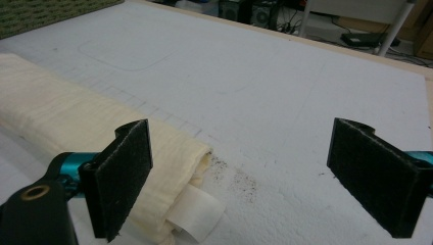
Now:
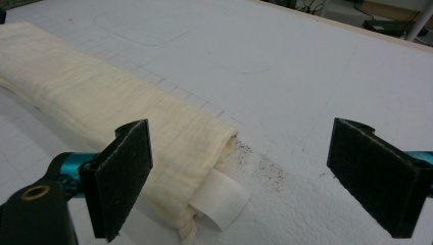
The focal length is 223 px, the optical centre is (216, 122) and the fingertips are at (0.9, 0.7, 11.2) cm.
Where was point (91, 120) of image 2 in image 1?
[74, 146]
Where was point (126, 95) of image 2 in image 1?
[107, 120]
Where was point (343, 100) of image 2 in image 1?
[312, 113]
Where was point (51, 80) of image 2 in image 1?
[36, 109]
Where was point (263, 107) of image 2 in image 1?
[239, 124]
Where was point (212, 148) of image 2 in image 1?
[187, 166]
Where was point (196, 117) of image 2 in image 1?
[173, 138]
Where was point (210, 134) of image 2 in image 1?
[186, 152]
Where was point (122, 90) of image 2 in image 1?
[104, 115]
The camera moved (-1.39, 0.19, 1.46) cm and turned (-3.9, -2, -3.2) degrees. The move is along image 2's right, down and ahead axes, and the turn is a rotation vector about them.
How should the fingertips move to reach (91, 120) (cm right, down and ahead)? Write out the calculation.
In image 1: (74, 146)
Lens distortion: small
Corrected for the turn = (74, 146) rotated by (3.9, 2, 3.2) degrees = (85, 123)
Shift in x = 85 − 91 = -6 px, too small to triangulate
Depth by eye ≈ 16.6 cm
Right of the camera = (x − centre x) × depth ÷ focal length = (91 − 216) × 16.6 ÷ 223 = -9.3 cm
Down from the camera = (y − centre y) × depth ÷ focal length = (120 − 122) × 16.6 ÷ 223 = -0.1 cm
From the fingertips = (right, down, depth) − fingertips = (-9.3, -0.1, 16.6) − (0.9, 0.7, 11.2) = (-10.2, -0.8, 5.4) cm
Is that point where the fingertips would close? no
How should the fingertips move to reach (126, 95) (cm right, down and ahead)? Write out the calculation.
In image 1: (107, 120)
Lens distortion: small
Corrected for the turn = (107, 120) rotated by (3.9, 2, 3.2) degrees = (117, 99)
Shift in x = 117 − 126 = -9 px, too small to triangulate
Depth by eye ≈ 18.6 cm
Right of the camera = (x − centre x) × depth ÷ focal length = (126 − 216) × 18.6 ÷ 223 = -7.5 cm
Down from the camera = (y − centre y) × depth ÷ focal length = (95 − 122) × 18.6 ÷ 223 = -2.3 cm
From the fingertips = (right, down, depth) − fingertips = (-7.5, -2.3, 18.6) − (0.9, 0.7, 11.2) = (-8.4, -3.0, 7.4) cm
Is that point where the fingertips would close? no
